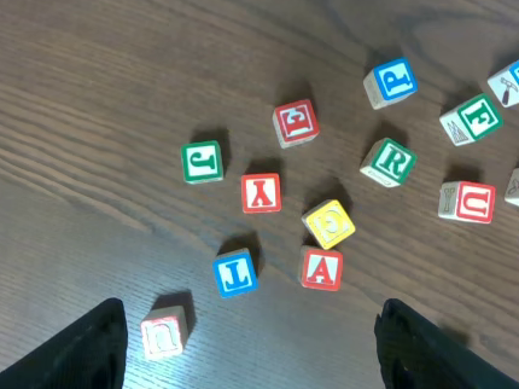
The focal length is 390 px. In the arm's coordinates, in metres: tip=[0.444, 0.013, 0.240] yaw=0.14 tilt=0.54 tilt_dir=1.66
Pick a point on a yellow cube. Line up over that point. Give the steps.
Yellow cube: pixel (327, 222)
Where the gripper would land: (238, 244)
Gap right in the picture ≈ 0.070 m
Gap up in the picture ≈ 0.018 m
Picture right, in the arm's axes = (cos(yaw), sin(yaw)) = (cos(0.14), sin(0.14)) = (0.990, 0.140)
Picture up, in the arm's axes = (-sin(yaw), cos(yaw)) = (-0.140, 0.990)
Move = gap right × picture right + gap up × picture up = 0.070 × (0.990, 0.140) + 0.018 × (-0.140, 0.990) = (0.067, 0.028) m
Target = tip + move = (0.444, 0.013) + (0.067, 0.028) = (0.511, 0.041) m
Distance to move = √(0.067² + 0.028²) = 0.073 m
Already lined up (within 0.02 m)? 0.073 ≥ 0.02, so no
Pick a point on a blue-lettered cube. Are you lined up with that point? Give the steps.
Blue-lettered cube: pixel (234, 266)
Where the gripper would land: (238, 244)
Gap right in the picture ≈ -0.003 m
Gap up in the picture ≈ -0.016 m
Picture right, in the arm's axes = (cos(yaw), sin(yaw)) = (cos(0.14), sin(0.14)) = (0.990, 0.140)
Picture up, in the arm's axes = (-sin(yaw), cos(yaw)) = (-0.140, 0.990)
Move = gap right × picture right + gap up × picture up = -0.003 × (0.990, 0.140) + (-0.016) × (-0.140, 0.990) = (-0.001, -0.016) m
Target = tip + move = (0.444, 0.013) + (-0.001, -0.016) = (0.443, -0.003) m
Distance to move = √((-0.001)² + (-0.016)²) = 0.016 m
Lined up (within 0.02 m)? 0.016 < 0.02, so yes
